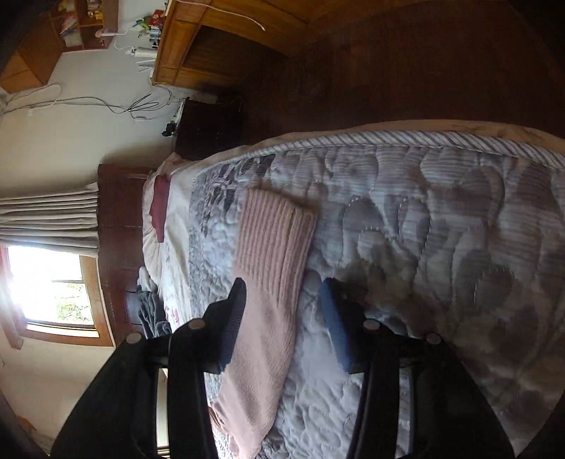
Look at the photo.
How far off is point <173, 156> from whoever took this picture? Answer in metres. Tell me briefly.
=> 1.212 m or so.
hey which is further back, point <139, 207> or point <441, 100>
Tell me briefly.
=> Point <139, 207> is further.
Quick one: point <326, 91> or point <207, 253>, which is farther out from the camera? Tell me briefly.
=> point <326, 91>
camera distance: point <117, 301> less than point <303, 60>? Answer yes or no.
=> no
